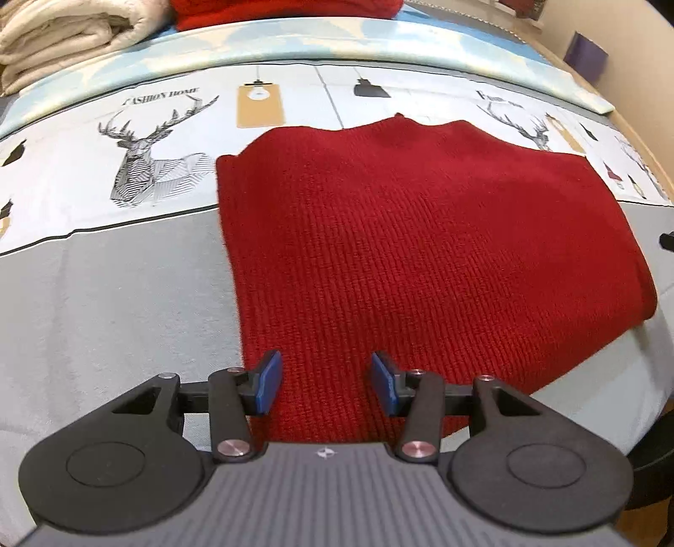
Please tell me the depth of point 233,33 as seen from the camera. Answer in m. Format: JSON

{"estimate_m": 0.505}

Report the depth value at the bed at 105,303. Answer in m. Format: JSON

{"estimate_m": 0.218}

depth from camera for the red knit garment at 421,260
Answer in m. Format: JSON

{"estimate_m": 0.211}

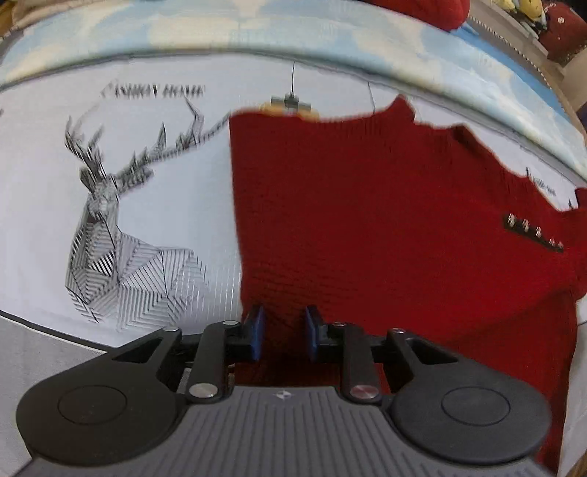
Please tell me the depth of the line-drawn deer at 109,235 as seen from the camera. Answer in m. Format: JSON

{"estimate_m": 0.188}

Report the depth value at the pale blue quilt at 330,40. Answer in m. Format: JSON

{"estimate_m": 0.303}

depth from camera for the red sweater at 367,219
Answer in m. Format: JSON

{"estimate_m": 0.205}

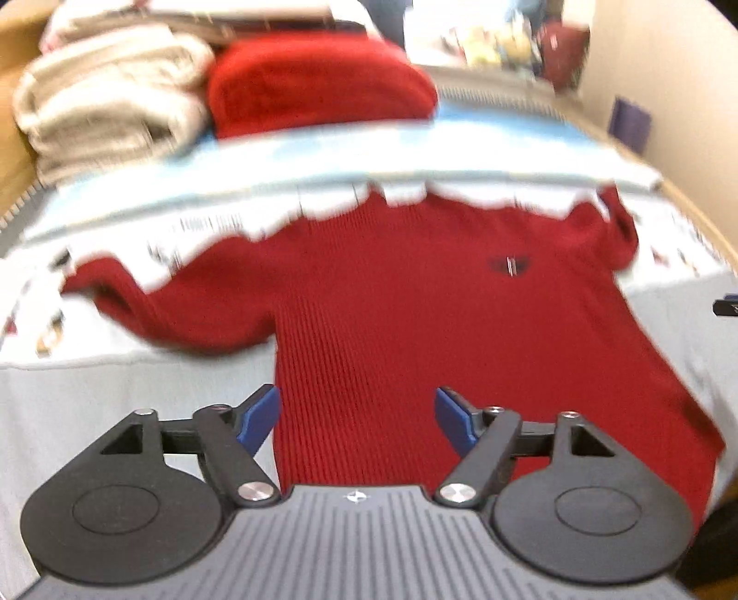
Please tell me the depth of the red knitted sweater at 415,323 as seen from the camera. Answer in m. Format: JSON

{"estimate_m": 0.376}

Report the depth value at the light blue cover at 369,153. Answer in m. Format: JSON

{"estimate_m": 0.688}

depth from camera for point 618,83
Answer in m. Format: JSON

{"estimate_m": 0.985}

